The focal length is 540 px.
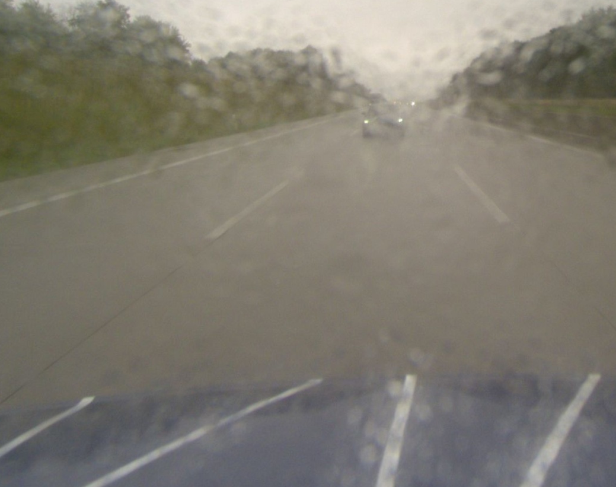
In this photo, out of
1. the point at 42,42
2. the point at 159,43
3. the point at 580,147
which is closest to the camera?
the point at 580,147

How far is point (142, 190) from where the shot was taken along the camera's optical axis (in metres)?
11.9

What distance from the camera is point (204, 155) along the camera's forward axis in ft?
61.6

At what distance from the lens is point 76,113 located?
87.3 ft

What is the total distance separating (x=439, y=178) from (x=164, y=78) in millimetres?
39694

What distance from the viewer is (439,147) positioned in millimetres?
17471

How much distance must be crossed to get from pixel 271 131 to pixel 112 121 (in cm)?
858

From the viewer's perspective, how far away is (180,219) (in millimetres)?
8811

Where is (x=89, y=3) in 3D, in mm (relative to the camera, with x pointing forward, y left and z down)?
(44645, 17546, -19493)

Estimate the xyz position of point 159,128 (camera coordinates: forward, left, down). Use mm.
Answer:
(30093, 7660, -6239)

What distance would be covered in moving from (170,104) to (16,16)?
462 inches

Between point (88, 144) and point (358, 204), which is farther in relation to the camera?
point (88, 144)

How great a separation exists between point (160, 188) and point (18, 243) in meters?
4.17

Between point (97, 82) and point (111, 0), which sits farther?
point (111, 0)

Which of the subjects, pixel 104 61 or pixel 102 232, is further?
pixel 104 61

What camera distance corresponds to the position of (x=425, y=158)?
14.5 meters

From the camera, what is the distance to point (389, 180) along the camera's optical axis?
11.0m

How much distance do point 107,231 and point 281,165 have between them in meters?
7.19

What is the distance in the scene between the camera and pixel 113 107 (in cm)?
2933

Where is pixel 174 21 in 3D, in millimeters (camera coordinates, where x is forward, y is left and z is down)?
(57702, 14190, -23670)

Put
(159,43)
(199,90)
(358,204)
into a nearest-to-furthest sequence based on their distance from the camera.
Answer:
(358,204), (199,90), (159,43)

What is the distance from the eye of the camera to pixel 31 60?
106 ft

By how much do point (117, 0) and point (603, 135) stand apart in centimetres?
4972
